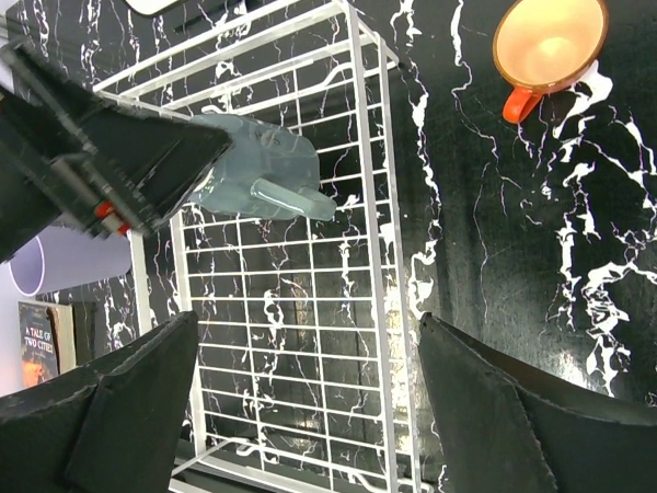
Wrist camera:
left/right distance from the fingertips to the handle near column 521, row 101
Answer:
right by 14.5 cm
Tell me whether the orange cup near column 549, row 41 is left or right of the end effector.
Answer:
right
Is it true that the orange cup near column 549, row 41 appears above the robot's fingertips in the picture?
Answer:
yes
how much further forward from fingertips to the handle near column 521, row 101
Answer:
19.0 cm
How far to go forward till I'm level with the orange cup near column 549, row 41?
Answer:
20.8 cm
